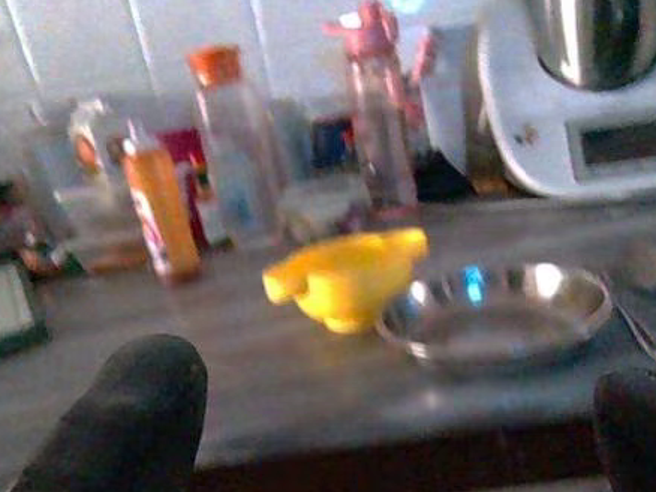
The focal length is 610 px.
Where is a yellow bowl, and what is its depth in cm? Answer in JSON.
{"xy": [343, 281], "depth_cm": 45.1}
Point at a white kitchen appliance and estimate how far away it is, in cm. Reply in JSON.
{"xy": [575, 140], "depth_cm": 70.1}
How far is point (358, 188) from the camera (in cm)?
75.2
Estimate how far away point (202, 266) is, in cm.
74.8
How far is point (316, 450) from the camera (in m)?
0.37
